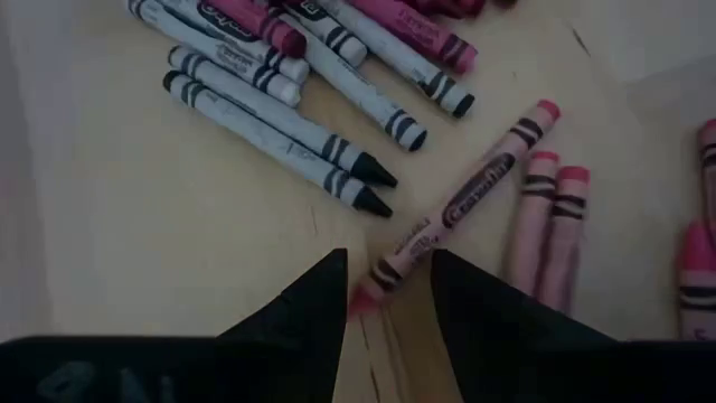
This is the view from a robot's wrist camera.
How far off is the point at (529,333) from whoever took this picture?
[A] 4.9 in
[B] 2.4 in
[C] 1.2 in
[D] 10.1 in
B
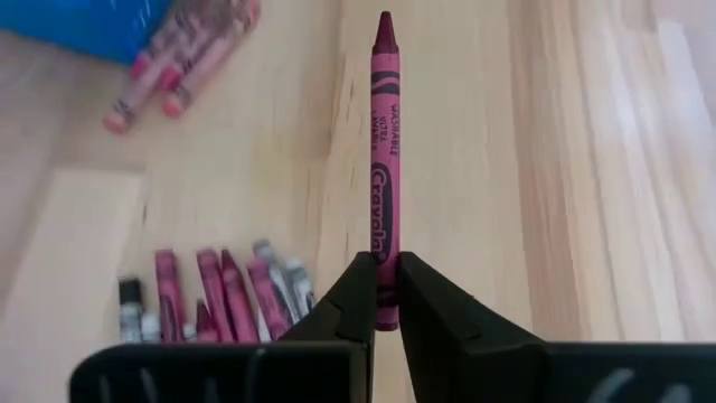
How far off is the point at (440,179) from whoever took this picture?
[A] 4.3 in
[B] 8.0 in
B
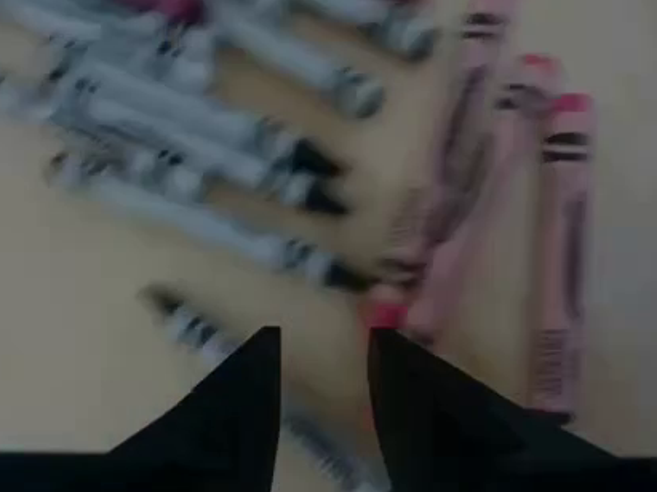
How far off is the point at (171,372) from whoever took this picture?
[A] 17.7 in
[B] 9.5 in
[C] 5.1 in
C
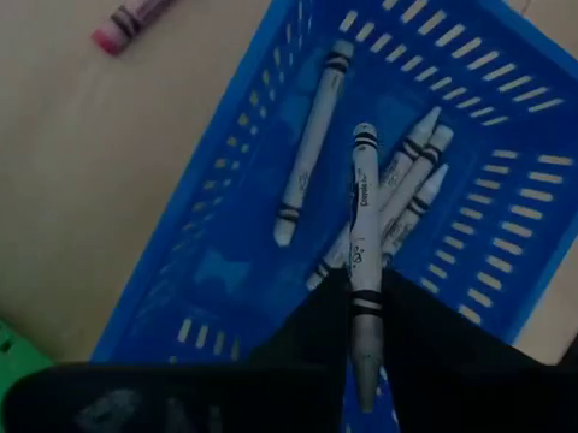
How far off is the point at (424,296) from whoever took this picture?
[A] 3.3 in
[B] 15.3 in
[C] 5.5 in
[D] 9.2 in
A
